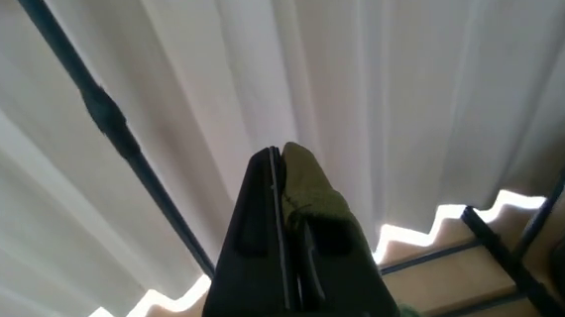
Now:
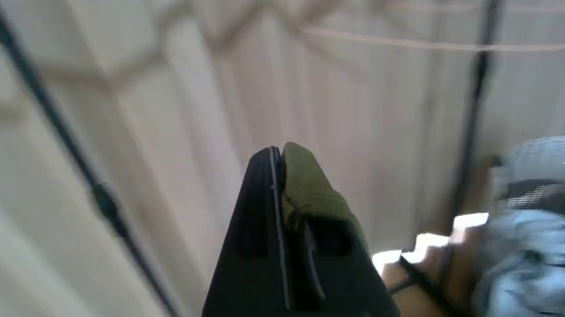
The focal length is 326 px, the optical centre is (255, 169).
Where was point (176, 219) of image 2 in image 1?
[210, 144]
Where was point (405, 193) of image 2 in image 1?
[495, 138]
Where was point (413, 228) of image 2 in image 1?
[495, 184]
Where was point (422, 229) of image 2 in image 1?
[505, 185]
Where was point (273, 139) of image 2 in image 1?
[333, 51]
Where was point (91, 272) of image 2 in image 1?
[118, 193]
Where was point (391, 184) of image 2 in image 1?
[478, 125]
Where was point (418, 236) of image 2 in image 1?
[500, 192]
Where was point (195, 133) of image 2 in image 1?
[231, 32]
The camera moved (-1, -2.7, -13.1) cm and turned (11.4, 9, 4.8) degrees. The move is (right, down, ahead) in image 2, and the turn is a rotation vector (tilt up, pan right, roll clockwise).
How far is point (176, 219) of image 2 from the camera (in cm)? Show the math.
Same point in image 1: (210, 144)
Lens distortion: small
Without the rotation = (210, 144) rotated by (-11.4, -9, -4.8) degrees = (156, 216)
Disparity in x = 156 - 176 = -20 px
Pixels from centre = 156 - 255 = -99 px
Depth = (focal length · move right - pixels from centre · move ahead) / disparity = (326 · (-1) - (-99) · (-13.1)) / (-20) = (-326 - 1296.9) / (-20) = -1622.9 / (-20) = 81.1 cm
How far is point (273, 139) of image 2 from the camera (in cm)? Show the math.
Same point in image 1: (333, 51)
Lens distortion: small
Without the rotation = (333, 51) rotated by (-11.4, -9, -4.8) degrees = (271, 119)
Disparity in y = 119 - 139 = -20 px
Pixels from centre = 119 - 169 = -50 px
Depth = (focal length · move down - pixels from centre · move ahead) / disparity = (326 · (-2.7) - (-50) · (-13.1)) / (-20) = (-880.2 - 655) / (-20) = -1535.2 / (-20) = 76.8 cm
